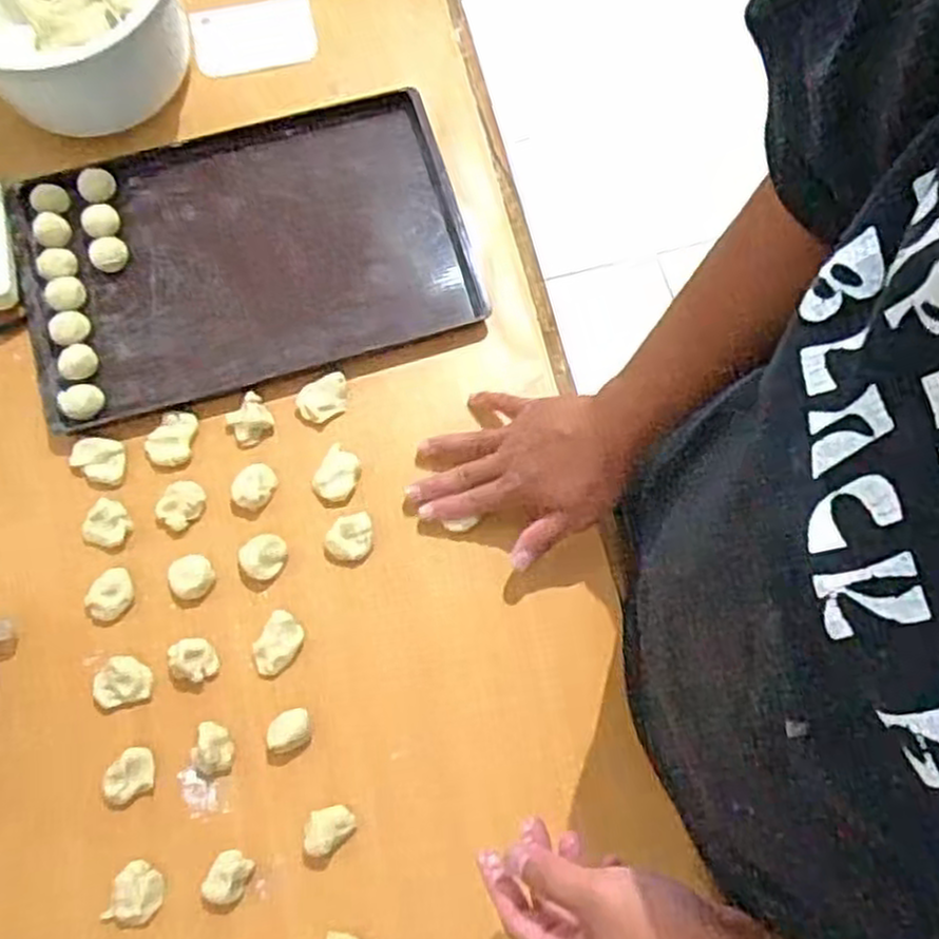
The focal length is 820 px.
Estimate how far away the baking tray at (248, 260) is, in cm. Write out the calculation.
Opposite edges: (27, 319), (459, 208)
Actual size ~ 38.6 cm
Size in pixels = sqrt((459 - 27)**2 + (319 - 208)**2) = 446 px
Depth = focal length * actual size / size in pixels = 820 * 38.6 / 446 = 71.0 cm
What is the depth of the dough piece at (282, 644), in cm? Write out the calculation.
Opposite edges: (295, 616), (259, 676)
Actual size ~ 5.3 cm
Size in pixels = sqrt((295 - 259)**2 + (676 - 616)**2) = 70 px
Depth = focal length * actual size / size in pixels = 820 * 5.3 / 70 = 62.1 cm
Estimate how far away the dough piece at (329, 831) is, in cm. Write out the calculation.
Opposite edges: (304, 828), (356, 828)
Actual size ~ 3.8 cm
Size in pixels = 356 - 304 = 52 px
Depth = focal length * actual size / size in pixels = 820 * 3.8 / 52 = 59.9 cm
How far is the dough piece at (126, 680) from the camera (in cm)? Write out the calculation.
Opposite edges: (92, 683), (153, 683)
Actual size ~ 4.6 cm
Size in pixels = 153 - 92 = 61 px
Depth = focal length * actual size / size in pixels = 820 * 4.6 / 61 = 61.8 cm
